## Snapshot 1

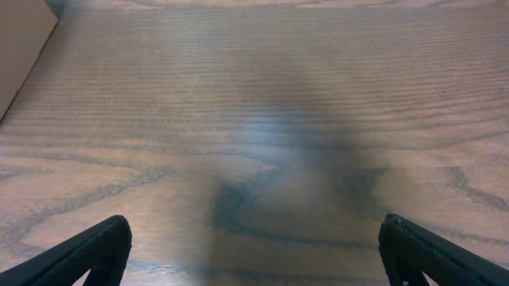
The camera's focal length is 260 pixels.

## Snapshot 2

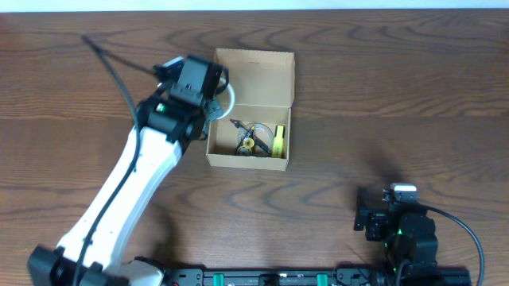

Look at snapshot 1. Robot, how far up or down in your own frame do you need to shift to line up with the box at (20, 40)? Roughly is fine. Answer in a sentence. Relative to where the jaws point in the wrist view, the box at (20, 40) is 0.06 meters up.
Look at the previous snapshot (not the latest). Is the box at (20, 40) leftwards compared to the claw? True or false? true
